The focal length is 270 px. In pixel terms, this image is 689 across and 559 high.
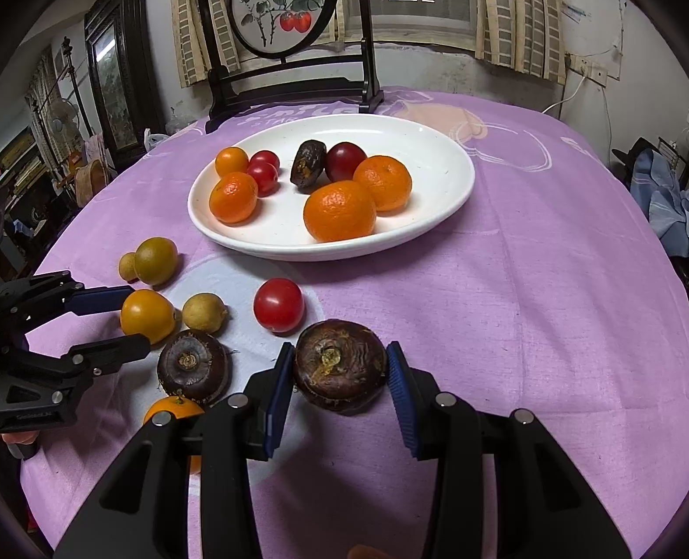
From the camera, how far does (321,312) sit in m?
0.15

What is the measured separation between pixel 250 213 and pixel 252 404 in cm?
16.3

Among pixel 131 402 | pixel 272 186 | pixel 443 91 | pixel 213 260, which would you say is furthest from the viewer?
pixel 443 91

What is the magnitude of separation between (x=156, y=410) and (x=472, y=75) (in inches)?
46.30

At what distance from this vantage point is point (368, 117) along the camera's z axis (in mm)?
287

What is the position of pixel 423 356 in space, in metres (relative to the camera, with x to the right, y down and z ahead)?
(0.040, 0.039, 0.129)

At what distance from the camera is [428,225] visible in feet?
0.48

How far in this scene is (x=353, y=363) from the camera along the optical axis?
105mm

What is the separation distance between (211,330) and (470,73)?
112.6cm

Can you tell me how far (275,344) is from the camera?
0.14 meters

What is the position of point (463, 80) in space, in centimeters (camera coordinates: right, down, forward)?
(45.1, -75.7, 73.9)

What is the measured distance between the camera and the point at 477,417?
6.5 cm

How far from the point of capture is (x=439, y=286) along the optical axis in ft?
0.51

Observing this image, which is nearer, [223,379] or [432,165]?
[223,379]

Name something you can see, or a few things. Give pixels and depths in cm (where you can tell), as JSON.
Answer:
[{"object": "dark water chestnut", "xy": [340, 368]}, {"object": "purple-clothed counter", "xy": [522, 302], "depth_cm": 13.9}]

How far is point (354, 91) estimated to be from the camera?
1.322 ft

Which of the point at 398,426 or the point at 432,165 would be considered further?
the point at 432,165

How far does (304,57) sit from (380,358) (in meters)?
1.21
